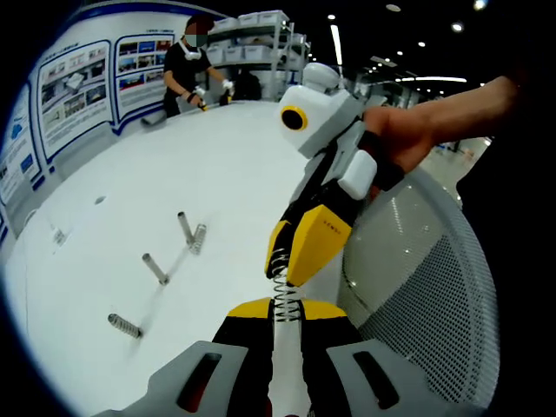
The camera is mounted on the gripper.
Seen from the camera, of the point at (227, 278) and the point at (241, 181) the further one is the point at (241, 181).
Weighing the point at (266, 145) against the point at (388, 89) for camera distance, the nearer is the point at (266, 145).
Between the point at (304, 164) and the point at (383, 85), the one closer to the camera is the point at (304, 164).
The actual distance between the point at (304, 164) and the point at (388, 89) is close to 6.18 m.
The actual distance between the point at (383, 85) and the point at (241, 181) is close to 6.33 m.
